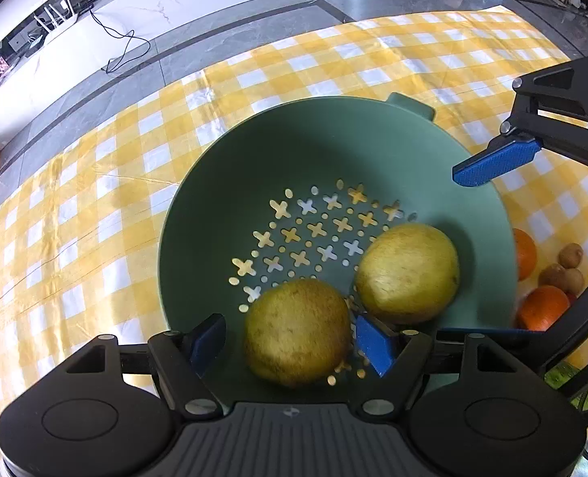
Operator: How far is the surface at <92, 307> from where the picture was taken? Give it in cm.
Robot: Looks like 22.8 cm.
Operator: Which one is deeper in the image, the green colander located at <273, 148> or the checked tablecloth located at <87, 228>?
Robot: My answer is the checked tablecloth.
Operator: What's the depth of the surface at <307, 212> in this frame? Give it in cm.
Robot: Roughly 24.1 cm from the viewpoint.
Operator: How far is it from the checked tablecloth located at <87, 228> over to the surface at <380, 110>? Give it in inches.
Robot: It's about 11.4 in.
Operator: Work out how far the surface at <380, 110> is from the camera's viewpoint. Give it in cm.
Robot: Roughly 17.8 cm.
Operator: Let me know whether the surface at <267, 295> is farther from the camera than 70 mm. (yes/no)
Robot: yes
